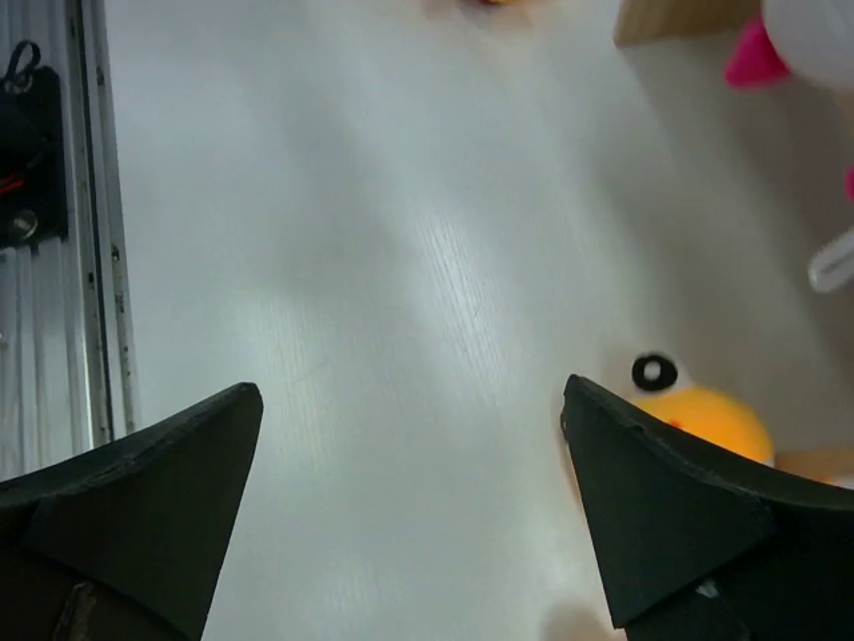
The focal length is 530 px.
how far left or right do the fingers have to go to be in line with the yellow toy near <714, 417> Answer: From here, 7 in right.
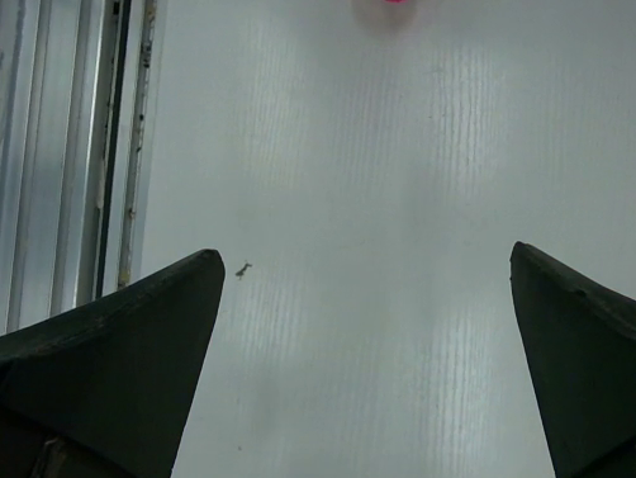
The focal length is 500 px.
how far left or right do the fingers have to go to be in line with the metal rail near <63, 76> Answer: From here, 8 in left.
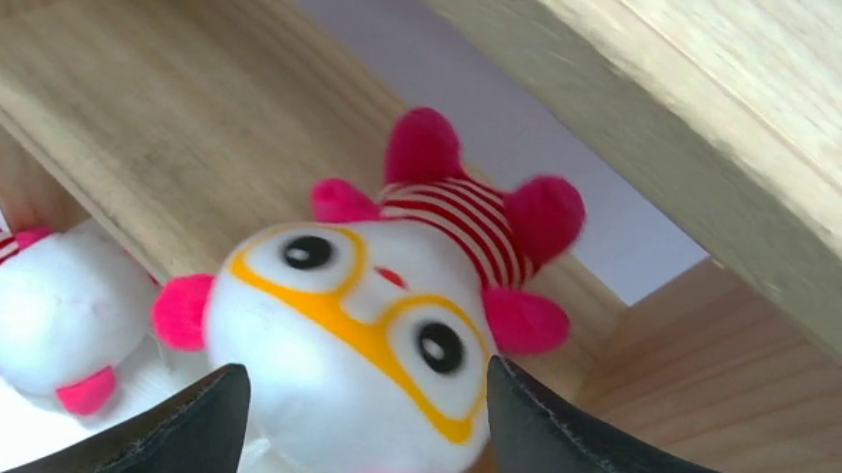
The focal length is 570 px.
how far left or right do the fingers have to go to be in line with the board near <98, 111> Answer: From here, 6 in left.
